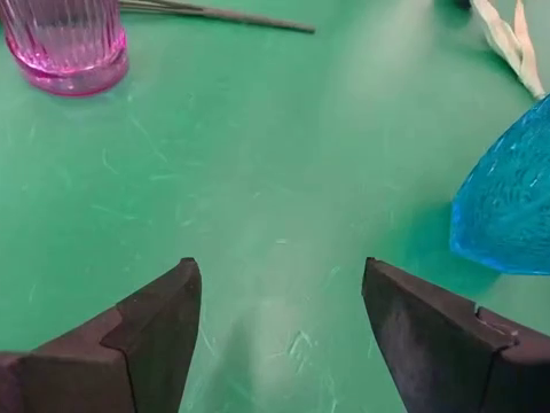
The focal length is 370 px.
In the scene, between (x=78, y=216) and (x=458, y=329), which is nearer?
(x=458, y=329)

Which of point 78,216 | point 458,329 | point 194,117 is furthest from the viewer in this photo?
point 194,117

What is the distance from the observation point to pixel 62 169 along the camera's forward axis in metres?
0.195

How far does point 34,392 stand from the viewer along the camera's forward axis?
0.035 meters

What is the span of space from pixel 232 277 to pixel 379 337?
0.359 ft

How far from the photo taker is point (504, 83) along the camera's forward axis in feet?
1.096

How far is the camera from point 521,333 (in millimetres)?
66

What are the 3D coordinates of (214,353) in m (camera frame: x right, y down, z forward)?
(-0.029, 0.071, 0.176)

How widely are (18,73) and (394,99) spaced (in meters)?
0.256

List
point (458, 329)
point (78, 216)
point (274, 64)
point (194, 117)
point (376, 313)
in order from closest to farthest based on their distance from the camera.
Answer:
1. point (458, 329)
2. point (376, 313)
3. point (78, 216)
4. point (194, 117)
5. point (274, 64)

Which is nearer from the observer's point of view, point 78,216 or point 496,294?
point 78,216

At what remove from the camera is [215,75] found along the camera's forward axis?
0.828 ft

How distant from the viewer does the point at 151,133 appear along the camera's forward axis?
219 mm

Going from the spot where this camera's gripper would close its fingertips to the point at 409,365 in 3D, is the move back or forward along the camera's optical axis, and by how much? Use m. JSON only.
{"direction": "back", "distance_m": 0.027}

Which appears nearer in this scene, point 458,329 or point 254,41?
point 458,329

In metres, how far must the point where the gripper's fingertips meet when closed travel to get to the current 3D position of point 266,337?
0.089

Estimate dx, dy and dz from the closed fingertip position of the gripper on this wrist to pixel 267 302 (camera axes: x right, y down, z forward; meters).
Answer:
(-0.007, 0.030, 0.084)

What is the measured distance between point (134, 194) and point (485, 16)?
1.087ft

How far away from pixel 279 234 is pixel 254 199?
0.025 meters

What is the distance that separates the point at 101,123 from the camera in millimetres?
213

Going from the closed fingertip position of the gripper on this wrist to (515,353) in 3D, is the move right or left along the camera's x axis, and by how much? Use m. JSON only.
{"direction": "right", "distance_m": 0.034}

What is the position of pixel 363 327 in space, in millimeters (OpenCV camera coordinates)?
(48, 65, 202)

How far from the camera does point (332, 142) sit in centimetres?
25.3

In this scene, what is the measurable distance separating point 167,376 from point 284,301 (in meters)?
0.126

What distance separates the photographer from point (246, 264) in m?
0.200

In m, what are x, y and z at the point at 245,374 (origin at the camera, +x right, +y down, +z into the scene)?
(-0.014, 0.080, 0.176)

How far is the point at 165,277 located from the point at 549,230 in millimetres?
177
